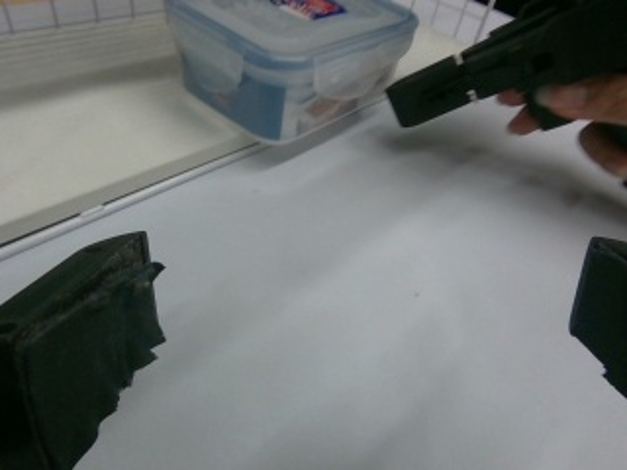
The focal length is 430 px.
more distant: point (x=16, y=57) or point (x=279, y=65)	point (x=16, y=57)
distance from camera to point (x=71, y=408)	0.064 m
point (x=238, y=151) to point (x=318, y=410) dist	0.143 m
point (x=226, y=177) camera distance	0.223 m
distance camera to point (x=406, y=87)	0.225 m
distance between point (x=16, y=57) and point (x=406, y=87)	0.220 m
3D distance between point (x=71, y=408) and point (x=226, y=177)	0.169 m
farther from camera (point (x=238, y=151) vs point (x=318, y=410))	point (x=238, y=151)
